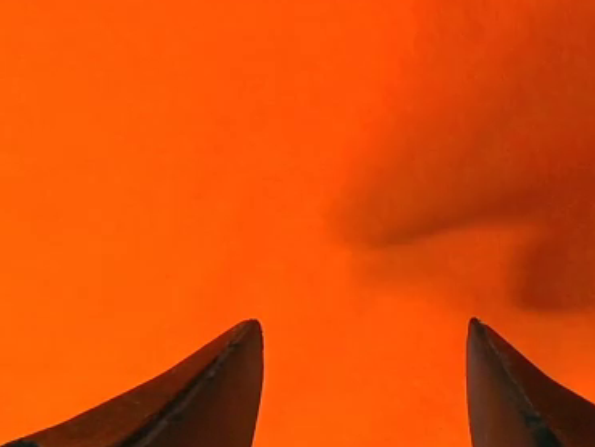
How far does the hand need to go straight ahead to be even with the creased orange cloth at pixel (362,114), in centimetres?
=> 5.2 centimetres forward.
